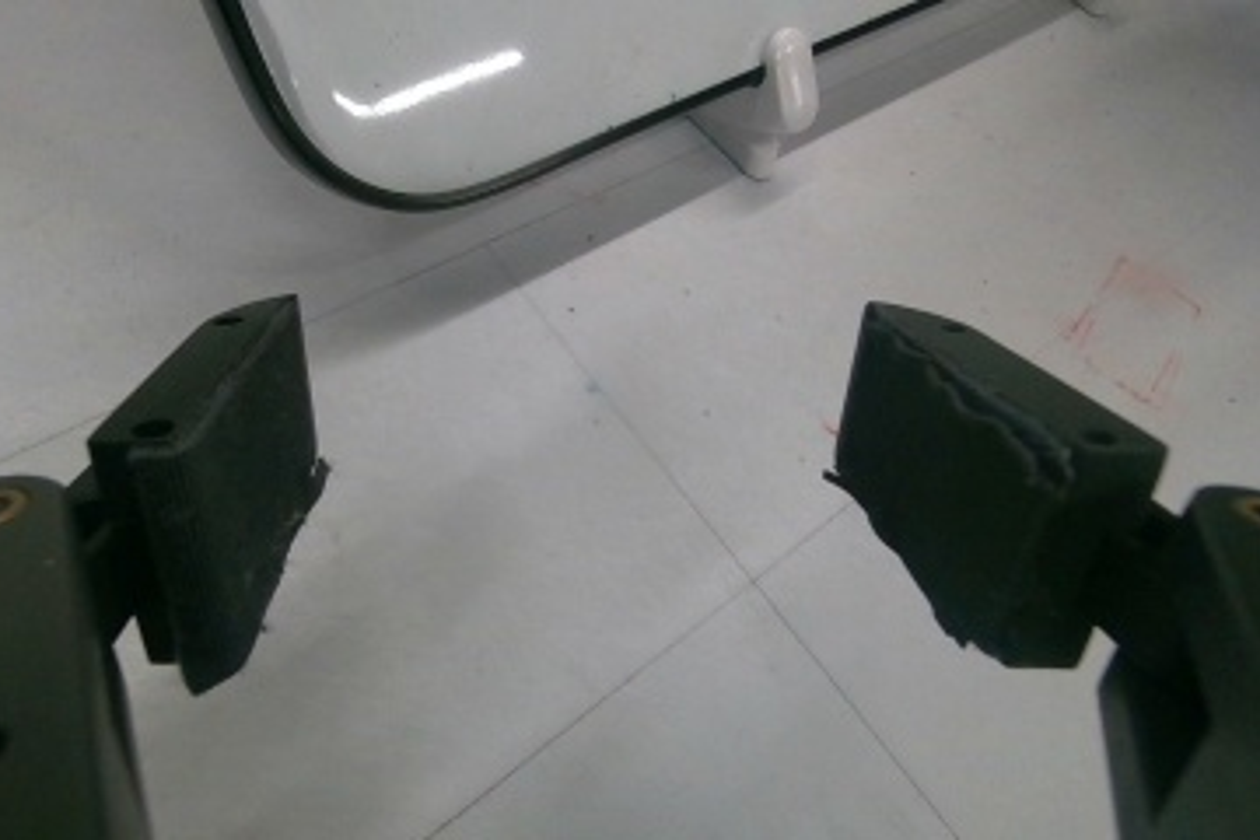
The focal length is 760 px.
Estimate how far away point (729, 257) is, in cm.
18.3
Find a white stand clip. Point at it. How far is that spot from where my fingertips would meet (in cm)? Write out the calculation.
Where the fingertips would meet: pixel (565, 387), depth ≈ 10.8 cm
White stand clip: pixel (764, 113), depth ≈ 17.9 cm
Forward = object depth − fingertip depth = 17.9 − 10.8 = 7.1 cm
Right of the fingertips ≈ 5.0 cm
Down from the fingertips ≈ -6.8 cm
Distance = √(forward² + right² + down²) = √(7.1² + 5.0² + (-6.8)²) = 11.0 cm
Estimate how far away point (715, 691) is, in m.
0.136
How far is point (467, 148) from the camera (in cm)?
14.0
